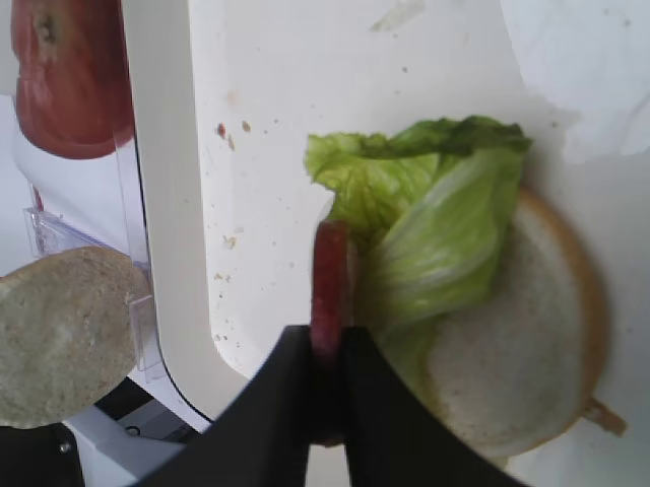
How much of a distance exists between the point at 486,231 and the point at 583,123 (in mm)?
38

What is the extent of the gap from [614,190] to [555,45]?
1.48 inches

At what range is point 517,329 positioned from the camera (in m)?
0.13

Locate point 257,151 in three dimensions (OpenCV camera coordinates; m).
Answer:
(-0.028, -0.030, 0.195)

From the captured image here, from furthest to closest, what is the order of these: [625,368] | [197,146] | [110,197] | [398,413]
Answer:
[110,197] → [197,146] → [625,368] → [398,413]

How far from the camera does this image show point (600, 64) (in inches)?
4.51

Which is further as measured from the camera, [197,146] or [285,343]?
[197,146]

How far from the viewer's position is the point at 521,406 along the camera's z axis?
13.7 cm

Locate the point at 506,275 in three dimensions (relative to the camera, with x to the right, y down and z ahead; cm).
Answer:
(4.6, 1.2, 12.7)

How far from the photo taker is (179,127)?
0.693 feet

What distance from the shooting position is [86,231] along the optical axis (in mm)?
312

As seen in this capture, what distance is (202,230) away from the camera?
0.765ft

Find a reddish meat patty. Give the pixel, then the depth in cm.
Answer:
[329,288], 10.5 cm

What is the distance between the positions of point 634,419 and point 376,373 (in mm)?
86

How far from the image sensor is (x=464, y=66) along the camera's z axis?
0.441ft

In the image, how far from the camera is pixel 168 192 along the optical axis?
0.22 m

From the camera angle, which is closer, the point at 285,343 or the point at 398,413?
the point at 398,413

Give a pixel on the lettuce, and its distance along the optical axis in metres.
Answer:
(433,219), 0.110 metres

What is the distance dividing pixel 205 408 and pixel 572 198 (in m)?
0.19
